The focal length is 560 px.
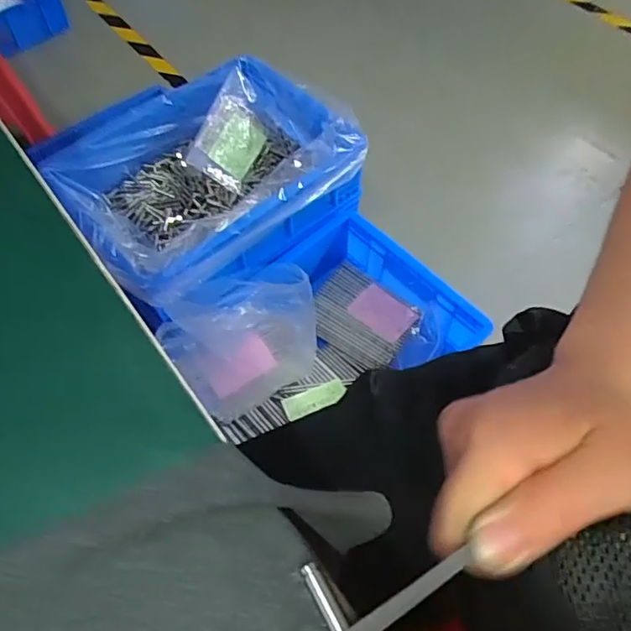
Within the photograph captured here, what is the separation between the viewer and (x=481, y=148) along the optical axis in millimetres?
1851

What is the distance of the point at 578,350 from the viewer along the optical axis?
227mm

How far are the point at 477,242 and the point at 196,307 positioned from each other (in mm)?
713

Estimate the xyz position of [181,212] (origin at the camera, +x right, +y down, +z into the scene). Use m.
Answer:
(-0.203, -0.156, 0.856)

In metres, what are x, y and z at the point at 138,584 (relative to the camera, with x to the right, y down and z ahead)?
(-0.046, 0.070, 0.146)

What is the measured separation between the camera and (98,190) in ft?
2.79

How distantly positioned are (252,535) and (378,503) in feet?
0.18

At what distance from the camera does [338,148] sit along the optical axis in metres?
0.81

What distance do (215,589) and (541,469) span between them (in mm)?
106

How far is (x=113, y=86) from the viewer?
132.8 centimetres

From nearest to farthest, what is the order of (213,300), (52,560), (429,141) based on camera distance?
(52,560) → (213,300) → (429,141)

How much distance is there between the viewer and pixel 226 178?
850 millimetres

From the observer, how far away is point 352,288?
913 mm

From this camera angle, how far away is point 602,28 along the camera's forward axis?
1484 millimetres

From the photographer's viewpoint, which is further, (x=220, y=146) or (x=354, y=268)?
(x=354, y=268)

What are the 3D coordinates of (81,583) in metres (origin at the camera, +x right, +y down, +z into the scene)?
(-0.060, 0.069, 0.145)

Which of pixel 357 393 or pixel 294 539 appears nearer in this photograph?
pixel 294 539

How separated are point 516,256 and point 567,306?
152 mm

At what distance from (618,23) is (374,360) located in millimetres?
1275

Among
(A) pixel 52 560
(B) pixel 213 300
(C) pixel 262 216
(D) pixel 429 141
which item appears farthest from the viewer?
(D) pixel 429 141

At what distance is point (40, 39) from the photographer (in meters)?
1.24

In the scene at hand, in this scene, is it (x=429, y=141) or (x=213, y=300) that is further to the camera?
(x=429, y=141)

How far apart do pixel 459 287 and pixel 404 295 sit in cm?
36.4
